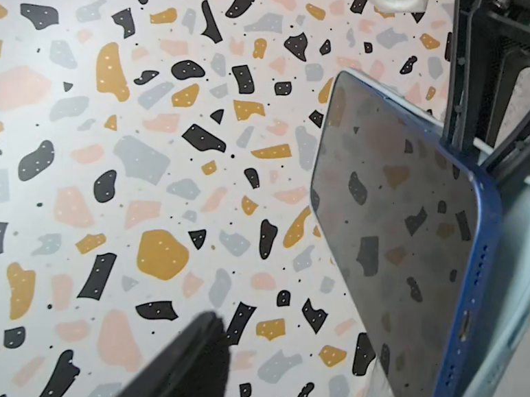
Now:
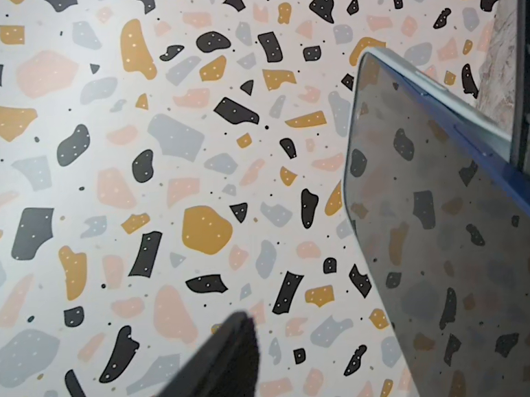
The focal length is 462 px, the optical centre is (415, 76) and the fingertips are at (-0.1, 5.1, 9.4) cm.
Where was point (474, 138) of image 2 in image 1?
[419, 124]
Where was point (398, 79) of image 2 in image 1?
[363, 87]
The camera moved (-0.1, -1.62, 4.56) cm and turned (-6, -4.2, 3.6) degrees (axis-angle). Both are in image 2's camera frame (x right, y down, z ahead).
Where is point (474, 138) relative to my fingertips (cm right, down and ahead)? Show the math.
In image 1: (419, 124)
Lens distortion: small
With the camera's turn undone = (419, 124) rotated by (6, 4.2, -3.6) degrees = (454, 74)
Parallax in y = 74 - 138 = -64 px
Pixels from centre = 74 - 76 = -2 px
Depth = (focal length * move down - pixels from centre * move ahead) / parallax = (462 * (-1.62) - (-2) * 4.56) / (-64) = (-748.44 - (-9.12)) / (-64) = -739.32 / (-64) = 11.6 cm
Right of the camera = (x - centre x) * depth / focal length = (474 - 415) * 11.6 / 462 = 1.5 cm
Down from the camera = (y - centre y) * depth / focal length = (138 - 76) * 11.6 / 462 = 1.6 cm
Offset = (right, down, depth) - fingertips = (1.5, 1.6, 11.6) - (-0.1, 5.1, 9.4) = (1.6, -3.5, 2.2) cm
Between the fingers? no
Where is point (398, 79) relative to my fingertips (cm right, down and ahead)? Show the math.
In image 1: (363, 87)
Lens distortion: small
With the camera's turn undone = (363, 87) rotated by (6, 4.2, -3.6) degrees = (396, 41)
Parallax in y = 41 - 79 = -38 px
Pixels from centre = 41 - 76 = -35 px
Depth = (focal length * move down - pixels from centre * move ahead) / parallax = (462 * (-1.62) - (-35) * 4.56) / (-38) = (-748.44 - (-159.6)) / (-38) = -588.84 / (-38) = 15.5 cm
Right of the camera = (x - centre x) * depth / focal length = (398 - 415) * 15.5 / 462 = -0.6 cm
Down from the camera = (y - centre y) * depth / focal length = (79 - 76) * 15.5 / 462 = 0.1 cm
Offset = (right, down, depth) - fingertips = (-0.6, 0.1, 15.5) - (-0.1, 5.1, 9.4) = (-0.5, -5.0, 6.1) cm
Between the fingers? no
